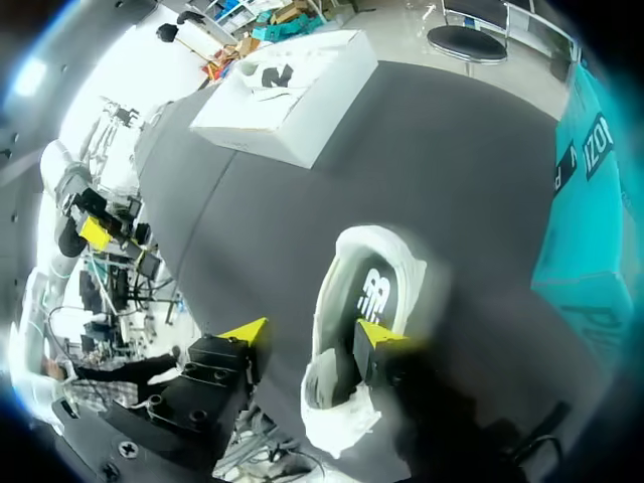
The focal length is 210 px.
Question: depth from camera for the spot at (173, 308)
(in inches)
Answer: 71.8 in

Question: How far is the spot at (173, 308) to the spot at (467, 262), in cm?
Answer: 243.2 cm

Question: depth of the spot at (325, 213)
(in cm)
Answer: 29.7 cm

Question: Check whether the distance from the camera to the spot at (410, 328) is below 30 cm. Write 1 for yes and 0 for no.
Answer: 1

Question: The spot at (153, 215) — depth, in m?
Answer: 0.690 m

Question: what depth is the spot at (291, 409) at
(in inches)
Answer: 10.2 in

